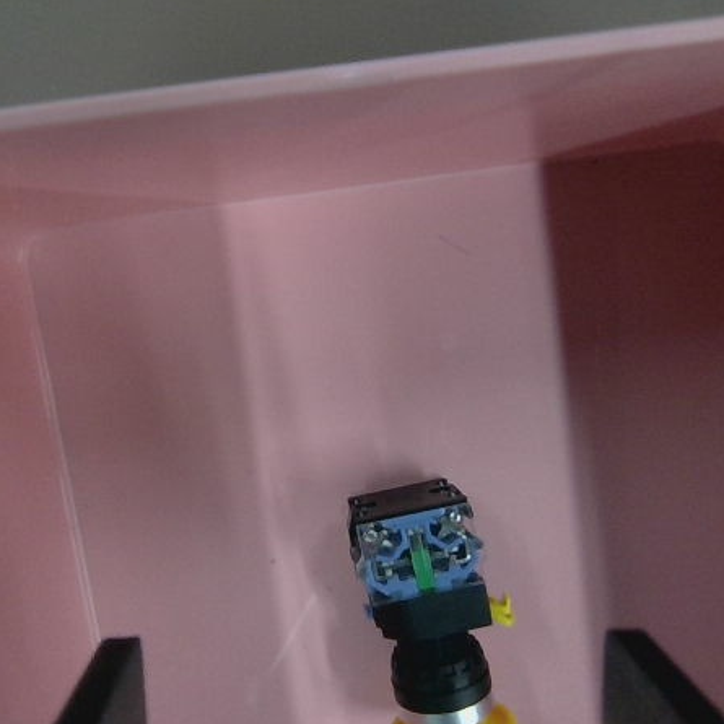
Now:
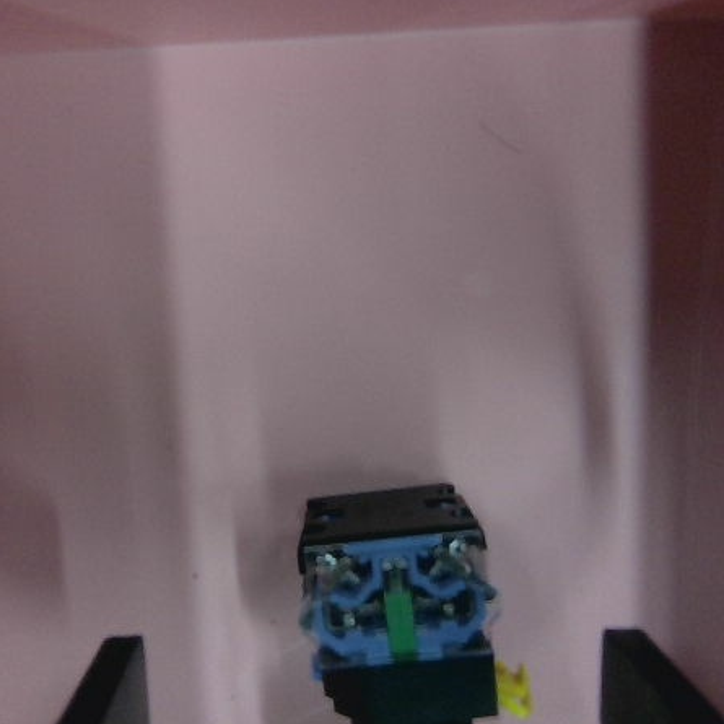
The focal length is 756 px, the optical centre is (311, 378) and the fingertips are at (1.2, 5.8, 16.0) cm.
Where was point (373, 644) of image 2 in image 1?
[406, 585]
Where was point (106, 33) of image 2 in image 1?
[183, 201]
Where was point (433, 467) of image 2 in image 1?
[431, 468]
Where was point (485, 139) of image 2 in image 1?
[443, 246]
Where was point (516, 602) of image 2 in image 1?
[496, 549]
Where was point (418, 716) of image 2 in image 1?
[440, 630]
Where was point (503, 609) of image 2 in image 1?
[488, 553]
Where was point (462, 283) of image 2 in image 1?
[437, 342]
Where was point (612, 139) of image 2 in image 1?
[528, 239]
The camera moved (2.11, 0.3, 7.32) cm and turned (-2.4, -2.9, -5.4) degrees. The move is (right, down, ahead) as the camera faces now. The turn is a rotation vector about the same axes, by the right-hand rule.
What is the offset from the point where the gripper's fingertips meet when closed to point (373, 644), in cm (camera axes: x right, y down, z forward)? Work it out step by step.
Same point in image 1: (406, 585)
Lens distortion: small
Without the rotation = (406, 585) rotated by (2.4, 2.9, 5.4) degrees = (425, 562)
Shift in y = 562 - 644 = -82 px
Pixels from centre = 562 - 378 = 184 px
Depth = (focal length * move down - pixels from centre * move ahead) / shift = (756 * 0.3 - 184 * 7.32) / (-82) = (226.8 - 1346.88) / (-82) = -1120.08 / (-82) = 13.7 cm
Right of the camera = (x - centre x) * depth / focal length = (373 - 311) * 13.7 / 756 = 1.1 cm
Down from the camera = (y - centre y) * depth / focal length = (644 - 378) * 13.7 / 756 = 4.8 cm
Offset = (right, down, depth) - fingertips = (1.1, 4.8, 13.7) - (1.2, 5.8, 16.0) = (-0.1, -1.0, -2.3) cm
Between the fingers? maybe
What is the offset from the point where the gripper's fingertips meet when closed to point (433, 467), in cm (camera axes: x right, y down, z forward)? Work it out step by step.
Same point in image 1: (431, 468)
Lens distortion: small
Without the rotation = (431, 468) rotated by (2.4, 2.9, 5.4) degrees = (462, 449)
Shift in x = 462 - 433 = 29 px
Pixels from centre = 462 - 311 = 151 px
Depth = (focal length * move right - pixels from centre * move ahead) / shift = (756 * 2.11 - 151 * 7.32) / 29 = (1595.16 - 1105.32) / 29 = 489.84 / 29 = 16.9 cm
Right of the camera = (x - centre x) * depth / focal length = (433 - 311) * 16.9 / 756 = 2.7 cm
Down from the camera = (y - centre y) * depth / focal length = (467 - 378) * 16.9 / 756 = 2.0 cm
Offset = (right, down, depth) - fingertips = (2.7, 2.0, 16.9) - (1.2, 5.8, 16.0) = (1.5, -3.8, 0.9) cm
Between the fingers? no
